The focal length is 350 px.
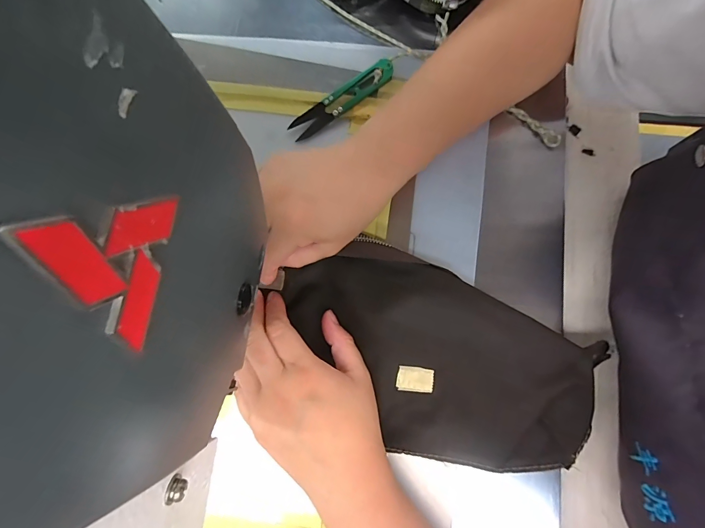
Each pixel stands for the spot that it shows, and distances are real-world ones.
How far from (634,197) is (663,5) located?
11.5 cm

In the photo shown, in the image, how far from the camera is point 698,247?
0.195 meters

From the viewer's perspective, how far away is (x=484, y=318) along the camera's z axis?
0.247m

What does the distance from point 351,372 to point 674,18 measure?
0.290 m

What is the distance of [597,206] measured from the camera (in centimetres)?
29.8

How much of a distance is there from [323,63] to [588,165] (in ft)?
0.838

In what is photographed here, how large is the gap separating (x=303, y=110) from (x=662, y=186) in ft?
0.898

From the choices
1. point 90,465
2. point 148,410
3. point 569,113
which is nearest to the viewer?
point 90,465

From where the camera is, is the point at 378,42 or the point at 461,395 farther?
the point at 378,42

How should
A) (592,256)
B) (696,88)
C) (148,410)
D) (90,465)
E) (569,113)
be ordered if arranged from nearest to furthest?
(90,465)
(148,410)
(696,88)
(592,256)
(569,113)

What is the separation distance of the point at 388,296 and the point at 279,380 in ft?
0.309

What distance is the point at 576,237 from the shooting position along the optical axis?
292 mm

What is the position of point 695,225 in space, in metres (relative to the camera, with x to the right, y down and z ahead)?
(0.193, -0.021, 0.197)

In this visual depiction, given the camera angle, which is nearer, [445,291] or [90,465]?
[90,465]

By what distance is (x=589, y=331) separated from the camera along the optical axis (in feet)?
0.911

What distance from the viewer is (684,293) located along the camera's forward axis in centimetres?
20.5

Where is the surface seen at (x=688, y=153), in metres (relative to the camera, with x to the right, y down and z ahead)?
(0.201, -0.066, 0.210)

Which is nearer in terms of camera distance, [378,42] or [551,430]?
[551,430]

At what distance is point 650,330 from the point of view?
0.711 feet

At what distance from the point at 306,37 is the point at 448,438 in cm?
36.7

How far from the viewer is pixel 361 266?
263 millimetres

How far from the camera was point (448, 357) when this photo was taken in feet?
0.828

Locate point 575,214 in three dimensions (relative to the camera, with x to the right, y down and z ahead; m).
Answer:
(0.189, -0.042, 0.297)
